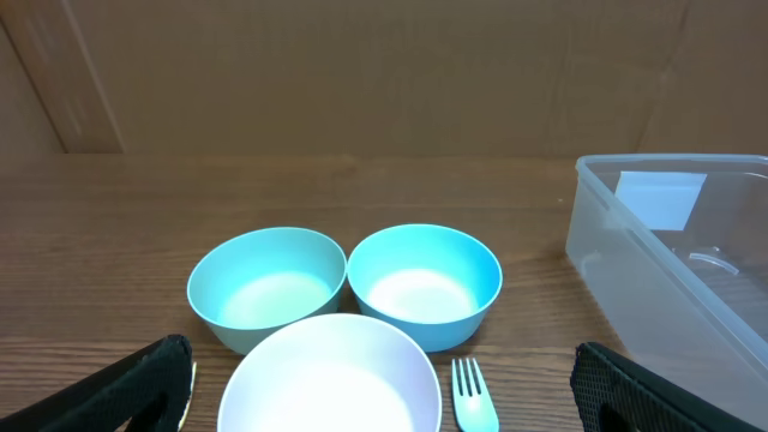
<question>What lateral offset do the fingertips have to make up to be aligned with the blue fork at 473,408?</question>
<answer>About 5.7 centimeters right.</answer>
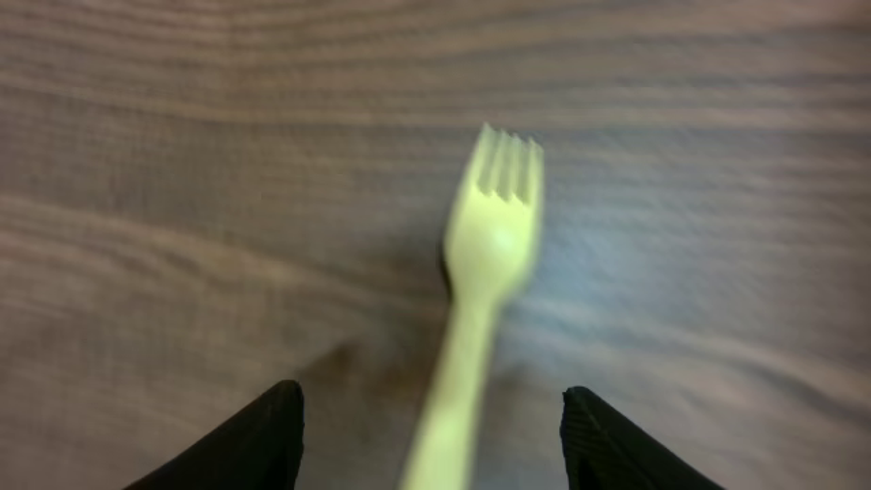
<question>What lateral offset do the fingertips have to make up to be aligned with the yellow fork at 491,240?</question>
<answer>About 1.8 centimeters right.</answer>
